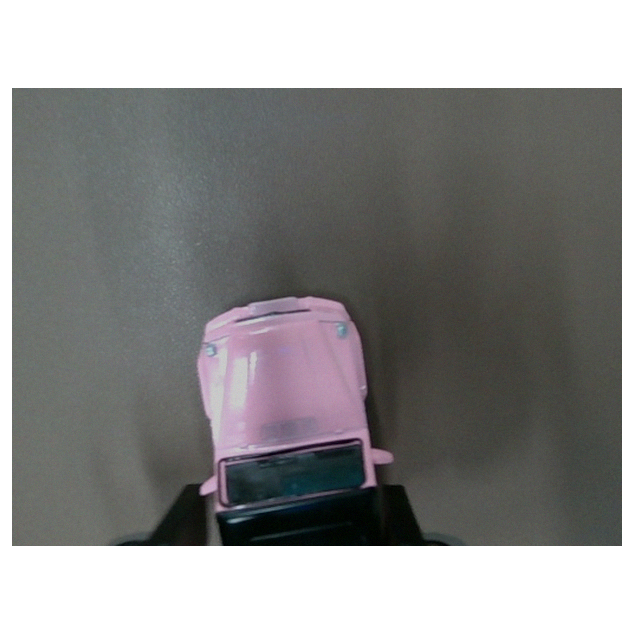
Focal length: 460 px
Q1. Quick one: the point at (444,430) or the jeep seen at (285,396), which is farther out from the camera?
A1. The point at (444,430)

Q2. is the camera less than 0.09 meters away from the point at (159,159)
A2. No

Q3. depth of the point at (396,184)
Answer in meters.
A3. Approx. 0.156 meters

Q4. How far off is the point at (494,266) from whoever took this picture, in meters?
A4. Approx. 0.160 meters

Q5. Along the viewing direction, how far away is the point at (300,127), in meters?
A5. Approx. 0.152 meters

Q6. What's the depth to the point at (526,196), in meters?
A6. Approx. 0.158 meters

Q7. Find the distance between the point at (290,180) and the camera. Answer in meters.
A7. Approx. 0.154 meters

